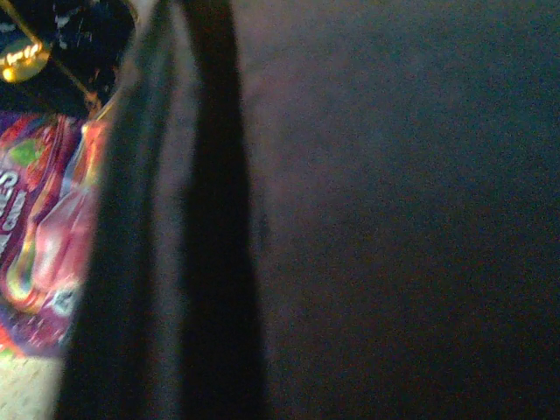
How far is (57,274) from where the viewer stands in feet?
0.472

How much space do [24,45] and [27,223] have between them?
0.136 m

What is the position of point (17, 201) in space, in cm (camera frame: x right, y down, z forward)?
(-12.2, -0.4, 15.7)

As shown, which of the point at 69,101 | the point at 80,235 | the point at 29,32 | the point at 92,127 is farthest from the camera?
the point at 29,32

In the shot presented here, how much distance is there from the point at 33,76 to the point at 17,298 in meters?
0.142

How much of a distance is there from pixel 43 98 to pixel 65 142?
2.31 inches

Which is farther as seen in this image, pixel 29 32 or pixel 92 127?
pixel 29 32

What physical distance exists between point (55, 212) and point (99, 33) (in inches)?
5.15

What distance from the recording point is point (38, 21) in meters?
0.223

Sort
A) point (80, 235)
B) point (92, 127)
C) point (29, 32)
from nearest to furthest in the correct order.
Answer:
point (80, 235) < point (92, 127) < point (29, 32)

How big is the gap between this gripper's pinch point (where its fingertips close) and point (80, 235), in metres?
0.105

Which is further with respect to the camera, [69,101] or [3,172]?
[69,101]

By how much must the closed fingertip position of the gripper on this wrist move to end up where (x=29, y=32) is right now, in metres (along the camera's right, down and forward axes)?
(-0.163, -0.149, 0.125)

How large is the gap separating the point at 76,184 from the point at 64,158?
17 mm

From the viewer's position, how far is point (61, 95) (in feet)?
0.657

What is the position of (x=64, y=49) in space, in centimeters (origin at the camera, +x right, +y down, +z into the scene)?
(-13.7, -10.1, 21.3)

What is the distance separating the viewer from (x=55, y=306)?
14.4cm

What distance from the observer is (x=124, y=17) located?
0.715 ft

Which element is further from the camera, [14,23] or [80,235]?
[14,23]

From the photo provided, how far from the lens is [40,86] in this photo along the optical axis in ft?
0.671

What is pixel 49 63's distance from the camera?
0.691 ft

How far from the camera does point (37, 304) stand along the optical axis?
0.145 m

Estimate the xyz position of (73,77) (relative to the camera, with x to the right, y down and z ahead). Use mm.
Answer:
(-125, -80, 205)

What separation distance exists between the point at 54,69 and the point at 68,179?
9.7 cm

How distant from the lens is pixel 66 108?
0.196 m
